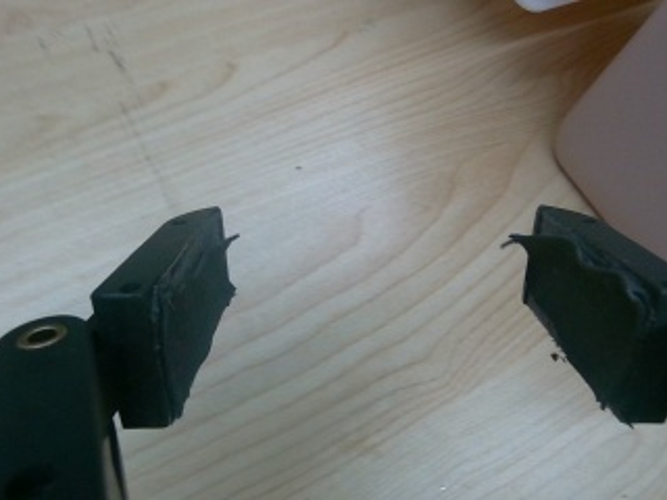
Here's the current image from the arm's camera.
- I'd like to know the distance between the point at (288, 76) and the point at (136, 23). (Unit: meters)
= 0.078
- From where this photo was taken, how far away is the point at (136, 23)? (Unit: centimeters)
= 22.2
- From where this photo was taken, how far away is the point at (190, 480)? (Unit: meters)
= 0.149
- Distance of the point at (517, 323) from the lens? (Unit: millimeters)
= 187
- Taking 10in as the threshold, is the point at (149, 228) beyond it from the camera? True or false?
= false
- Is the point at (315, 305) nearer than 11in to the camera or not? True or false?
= true
